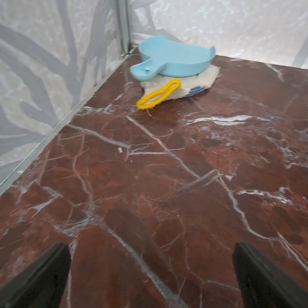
<question>What's the approach distance from the fingertips to the yellow cuff at (159, 94)? Answer in a sentence.</question>
<answer>Projected onto the approach axis, the distance from the fingertips to the yellow cuff at (159, 94) comes to 199 mm.</answer>
<question>how far is the yellow cuff at (159, 94) off the gripper centerline, left or right? Answer in a sentence.</question>
<answer>The side-to-side move that centers the gripper on the yellow cuff at (159, 94) is 12 mm right.</answer>
<question>Give the up/down error between the gripper's forward axis and the yellow cuff at (159, 94), measured in the wrist camera view. Answer in a sentence.</question>
<answer>Viewed through the wrist-mounted camera, the yellow cuff at (159, 94) is displaced vertically from the gripper's boresight by 46 mm up.</answer>
